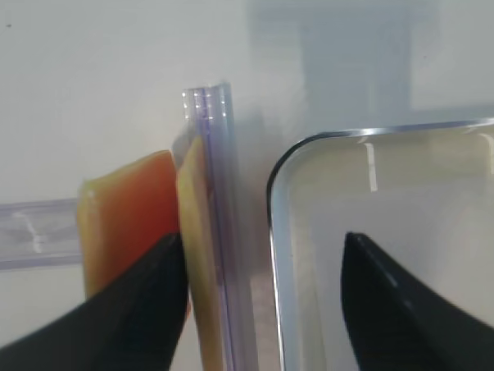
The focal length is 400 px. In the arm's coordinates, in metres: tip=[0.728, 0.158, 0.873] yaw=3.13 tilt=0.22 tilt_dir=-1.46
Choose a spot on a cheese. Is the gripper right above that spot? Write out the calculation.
Cheese: at (133, 216)
Going straight down, the gripper lands at: (266, 186)
Error right in the picture ≈ -0.041 m
Error up in the picture ≈ 0.008 m, ignoring height (the point only appears below the landing spot because of the viewpoint)
Picture right, in the arm's axes = (cos(yaw), sin(yaw)) = (cos(3.13), sin(3.13)) = (-1.000, 0.012)
Picture up, in the arm's axes = (-sin(yaw), cos(yaw)) = (-0.012, -1.000)
Move = error right * picture right + error up * picture up = -0.041 * (-1.000, 0.012) + 0.008 * (-0.012, -1.000) = (0.041, -0.008) m
Target = tip + move = (0.728, 0.158) + (0.041, -0.008) = (0.769, 0.150) m
Distance to move = sqrt(0.041^2 + (-0.008)^2) = 0.042 m
Lined up (within 0.02 m)? 0.042 >= 0.02, so no
